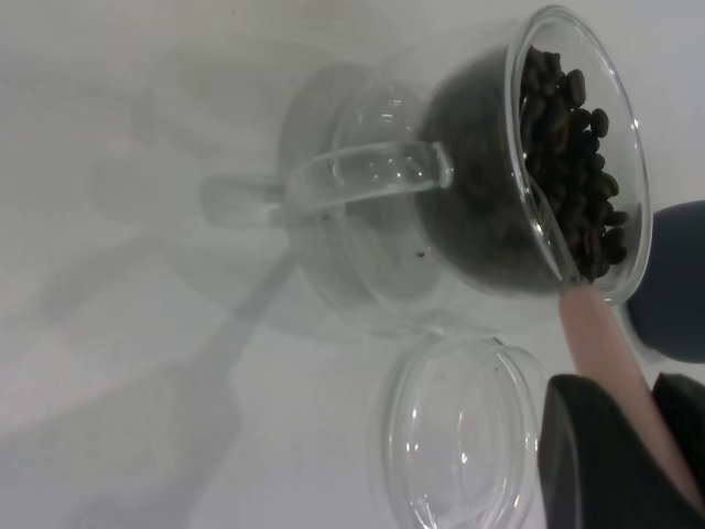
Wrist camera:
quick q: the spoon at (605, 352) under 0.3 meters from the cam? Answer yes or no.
yes
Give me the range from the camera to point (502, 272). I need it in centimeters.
Close to 19.2 centimeters.
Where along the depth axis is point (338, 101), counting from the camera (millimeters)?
243 millimeters or so.
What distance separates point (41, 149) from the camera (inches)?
That's 6.6 inches.
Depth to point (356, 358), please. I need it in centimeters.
Depth: 23.2 centimeters.
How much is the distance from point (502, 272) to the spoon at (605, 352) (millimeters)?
Roughly 62 millimeters.
